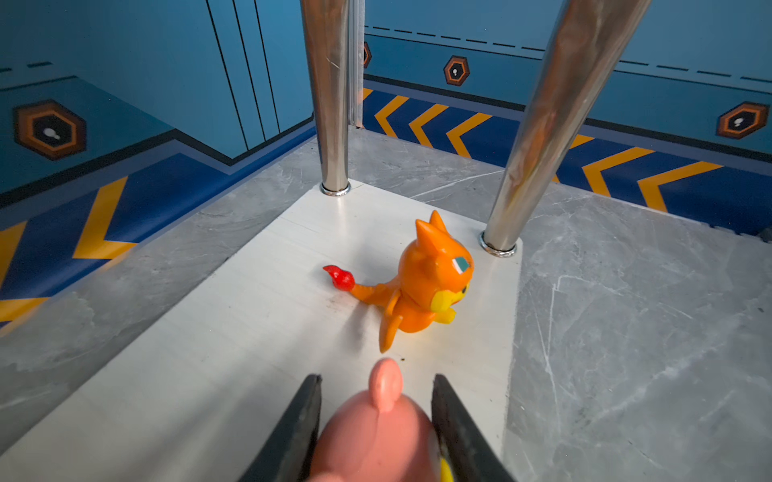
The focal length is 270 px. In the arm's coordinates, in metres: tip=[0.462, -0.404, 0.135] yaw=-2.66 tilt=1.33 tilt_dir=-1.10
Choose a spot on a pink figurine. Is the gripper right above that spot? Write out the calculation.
Pink figurine: at (376, 434)
Where the gripper would land: (374, 392)
Gap right in the picture: about 0.000 m
Gap up in the picture: about -0.015 m
Picture right, in the arm's axes = (cos(yaw), sin(yaw)) = (cos(-2.66), sin(-2.66)) = (-0.886, -0.463)
Picture up, in the arm's axes = (-sin(yaw), cos(yaw)) = (0.463, -0.886)
Move = gap right * picture right + gap up * picture up = 0.000 * (-0.886, -0.463) + (-0.015) * (0.463, -0.886) = (-0.007, 0.013) m
Target = tip + move = (0.462, -0.404) + (-0.007, 0.013) = (0.455, -0.391) m
Length of the move = sqrt((-0.007)^2 + 0.013^2) = 0.015 m
Lined up (within 0.02 m)? 0.015 < 0.02, so yes
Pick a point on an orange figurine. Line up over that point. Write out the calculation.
Orange figurine: at (430, 283)
Where the gripper would land: (374, 392)
Gap right in the picture: about 0.029 m
Gap up in the picture: about 0.048 m
Picture right, in the arm's axes = (cos(yaw), sin(yaw)) = (cos(-2.66), sin(-2.66)) = (-0.886, -0.463)
Picture up, in the arm's axes = (-sin(yaw), cos(yaw)) = (0.463, -0.886)
Move = gap right * picture right + gap up * picture up = 0.029 * (-0.886, -0.463) + 0.048 * (0.463, -0.886) = (-0.003, -0.056) m
Target = tip + move = (0.462, -0.404) + (-0.003, -0.056) = (0.459, -0.460) m
Length of the move = sqrt((-0.003)^2 + (-0.056)^2) = 0.056 m
Lined up before the move (within 0.02 m)? 0.056 >= 0.02, so no
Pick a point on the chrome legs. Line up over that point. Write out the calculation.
Chrome legs: at (332, 105)
Where the gripper would land: (374, 392)
Gap right in the picture: about -0.035 m
Gap up in the picture: about 0.193 m
Picture right, in the arm's axes = (cos(yaw), sin(yaw)) = (cos(-2.66), sin(-2.66)) = (-0.886, -0.463)
Picture up, in the arm's axes = (-sin(yaw), cos(yaw)) = (0.463, -0.886)
Move = gap right * picture right + gap up * picture up = -0.035 * (-0.886, -0.463) + 0.193 * (0.463, -0.886) = (0.120, -0.155) m
Target = tip + move = (0.462, -0.404) + (0.120, -0.155) = (0.582, -0.559) m
Length of the move = sqrt(0.120^2 + (-0.155)^2) = 0.196 m
Lined up before the move (within 0.02 m)? 0.196 >= 0.02, so no
